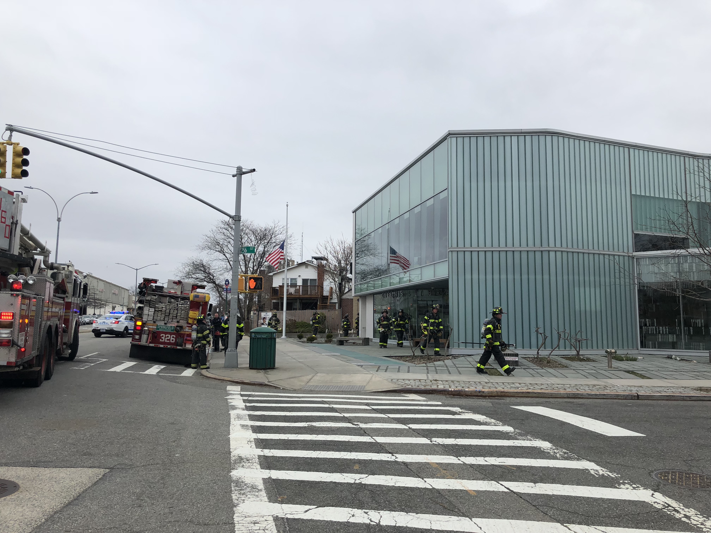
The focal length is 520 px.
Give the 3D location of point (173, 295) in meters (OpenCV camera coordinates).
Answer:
(-6.26, 1.00, 17.98)

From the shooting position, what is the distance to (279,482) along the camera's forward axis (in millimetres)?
5141

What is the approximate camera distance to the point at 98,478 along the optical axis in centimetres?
518

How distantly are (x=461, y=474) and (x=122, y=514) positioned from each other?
3.28 meters

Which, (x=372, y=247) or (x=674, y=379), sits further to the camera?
(x=372, y=247)

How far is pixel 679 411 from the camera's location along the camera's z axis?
381 inches

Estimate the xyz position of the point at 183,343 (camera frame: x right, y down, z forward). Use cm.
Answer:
(-580, 261, 1758)

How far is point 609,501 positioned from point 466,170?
54.0ft

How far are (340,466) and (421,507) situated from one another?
4.55 ft

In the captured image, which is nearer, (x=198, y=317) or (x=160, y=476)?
(x=160, y=476)

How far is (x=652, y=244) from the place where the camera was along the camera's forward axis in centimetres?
2112

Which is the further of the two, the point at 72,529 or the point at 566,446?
the point at 566,446

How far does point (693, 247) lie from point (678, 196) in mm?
2221

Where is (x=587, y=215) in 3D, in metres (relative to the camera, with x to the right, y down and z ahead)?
(8.92, -1.96, 20.03)

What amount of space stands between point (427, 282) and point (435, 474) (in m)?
16.7

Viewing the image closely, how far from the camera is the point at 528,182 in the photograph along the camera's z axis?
64.6 feet

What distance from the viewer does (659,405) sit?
10.5 m

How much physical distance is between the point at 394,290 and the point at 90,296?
40.5 metres

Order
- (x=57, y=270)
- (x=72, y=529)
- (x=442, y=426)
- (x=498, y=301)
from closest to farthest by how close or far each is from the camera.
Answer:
(x=72, y=529)
(x=442, y=426)
(x=57, y=270)
(x=498, y=301)

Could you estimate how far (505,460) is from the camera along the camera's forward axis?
603cm

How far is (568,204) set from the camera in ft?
64.8

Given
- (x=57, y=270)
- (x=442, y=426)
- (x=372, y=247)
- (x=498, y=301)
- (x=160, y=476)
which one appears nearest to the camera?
(x=160, y=476)

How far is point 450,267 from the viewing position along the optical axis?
64.1 feet
